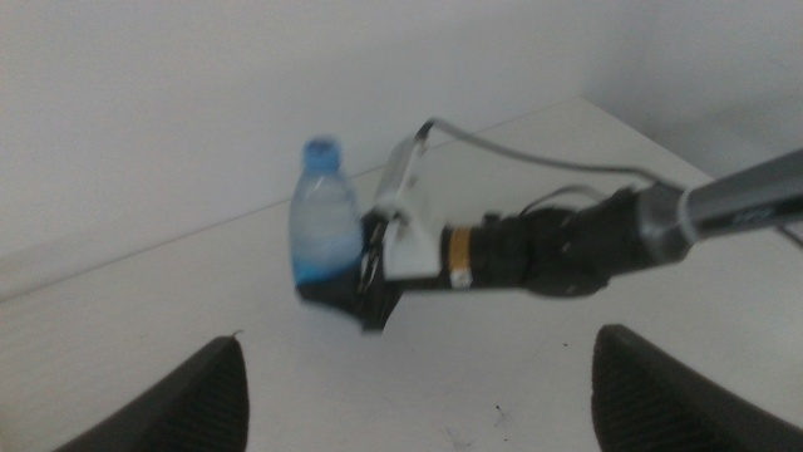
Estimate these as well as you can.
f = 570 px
the bottle near 323,226 side relative to gripper (left/right)	left
remaining TCP advance to the bottle near 323,226	13 in
